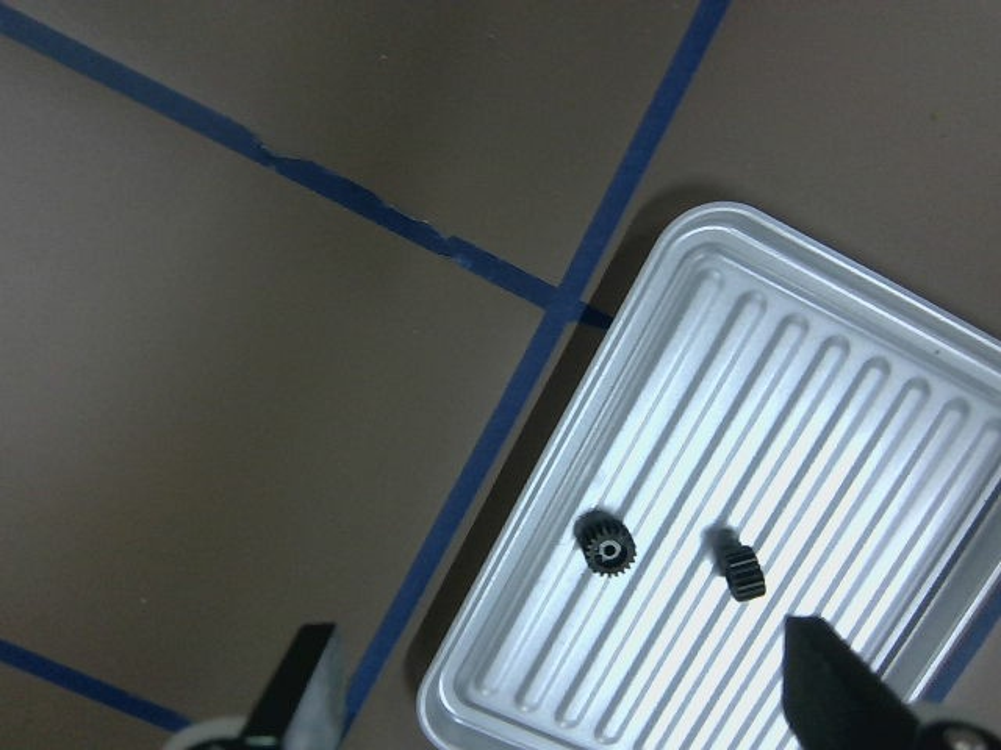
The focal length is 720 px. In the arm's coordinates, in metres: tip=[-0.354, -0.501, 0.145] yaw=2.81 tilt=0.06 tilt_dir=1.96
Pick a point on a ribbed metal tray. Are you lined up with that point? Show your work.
Ribbed metal tray: pixel (773, 394)
Where the gripper would land: (520, 470)
Offset right in the picture: about 0.103 m
Offset up in the picture: about 0.029 m
Picture right, in the arm's axes = (cos(yaw), sin(yaw)) = (cos(2.81), sin(2.81)) = (-0.946, 0.326)
Picture up, in the arm's axes = (-sin(yaw), cos(yaw)) = (-0.326, -0.946)
Move = offset right * picture right + offset up * picture up = 0.103 * (-0.946, 0.326) + 0.029 * (-0.326, -0.946) = (-0.107, 0.006) m
Goal = tip + move = (-0.354, -0.501) + (-0.107, 0.006) = (-0.461, -0.495) m
Distance to move = sqrt((-0.107)^2 + 0.006^2) = 0.107 m
Lined up (within 0.02 m)? 0.107 >= 0.02, so no
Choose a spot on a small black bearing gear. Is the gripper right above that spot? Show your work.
Small black bearing gear: pixel (606, 542)
Where the gripper would land: (520, 470)
Offset right in the picture: about 0.033 m
Offset up in the picture: about -0.030 m
Picture right, in the arm's axes = (cos(yaw), sin(yaw)) = (cos(2.81), sin(2.81)) = (-0.946, 0.326)
Picture up, in the arm's axes = (-sin(yaw), cos(yaw)) = (-0.326, -0.946)
Move = offset right * picture right + offset up * picture up = 0.033 * (-0.946, 0.326) + (-0.030) * (-0.326, -0.946) = (-0.021, 0.039) m
Goal = tip + move = (-0.354, -0.501) + (-0.021, 0.039) = (-0.375, -0.462) m
Distance to move = sqrt((-0.021)^2 + 0.039^2) = 0.044 m
Lined up (within 0.02 m)? 0.044 >= 0.02, so no
